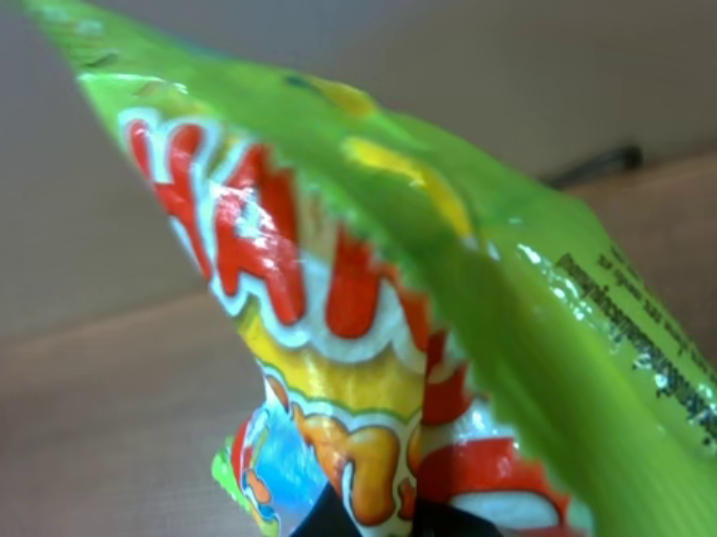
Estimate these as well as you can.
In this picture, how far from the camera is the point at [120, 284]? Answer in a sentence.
The point at [120, 284] appears at a camera distance of 38.5 cm.
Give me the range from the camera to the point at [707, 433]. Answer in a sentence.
The point at [707, 433] appears at a camera distance of 7.9 cm.
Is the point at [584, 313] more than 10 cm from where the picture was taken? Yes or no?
No.
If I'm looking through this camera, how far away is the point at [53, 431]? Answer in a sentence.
The point at [53, 431] sits 39.3 cm from the camera.
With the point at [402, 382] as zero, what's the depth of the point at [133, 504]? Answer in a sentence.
How much farther the point at [133, 504] is than the point at [402, 382] from the camera: 24.7 cm.
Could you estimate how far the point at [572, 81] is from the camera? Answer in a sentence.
The photo places the point at [572, 81] at a depth of 18.8 cm.
